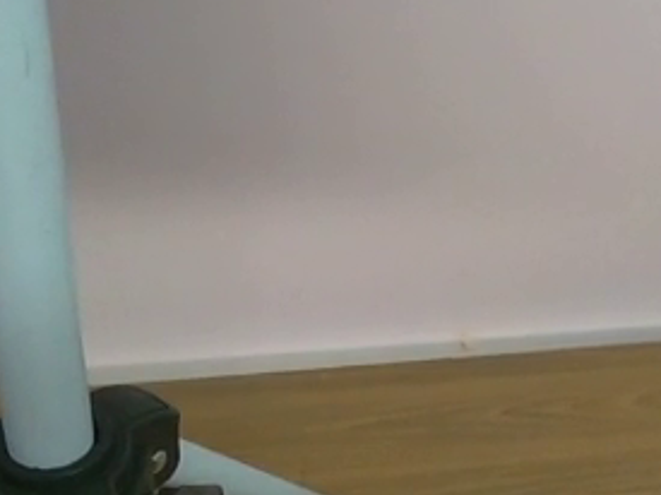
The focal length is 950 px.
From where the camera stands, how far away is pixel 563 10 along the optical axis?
561 mm

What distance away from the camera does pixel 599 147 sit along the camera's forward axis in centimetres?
61.9

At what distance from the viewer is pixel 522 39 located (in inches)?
22.28

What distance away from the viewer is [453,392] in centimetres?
61.6

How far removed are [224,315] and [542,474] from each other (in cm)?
22.7

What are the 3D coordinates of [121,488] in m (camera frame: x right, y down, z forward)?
(-0.046, 0.053, 0.206)

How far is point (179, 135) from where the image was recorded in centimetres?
55.5

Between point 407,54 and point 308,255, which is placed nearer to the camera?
point 407,54

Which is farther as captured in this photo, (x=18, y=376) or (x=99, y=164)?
(x=99, y=164)

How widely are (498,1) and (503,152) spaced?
10.1cm

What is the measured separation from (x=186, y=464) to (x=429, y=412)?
1.197ft

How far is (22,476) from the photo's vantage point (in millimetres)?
199

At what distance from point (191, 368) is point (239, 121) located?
0.572 feet

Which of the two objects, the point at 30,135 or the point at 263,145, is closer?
the point at 30,135

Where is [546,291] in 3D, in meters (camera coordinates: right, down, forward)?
(0.154, 0.032, 0.677)

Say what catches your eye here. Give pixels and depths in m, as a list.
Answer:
- music stand [8,154]: 0.163 m

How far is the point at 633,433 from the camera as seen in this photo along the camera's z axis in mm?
595

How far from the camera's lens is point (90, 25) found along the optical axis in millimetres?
509
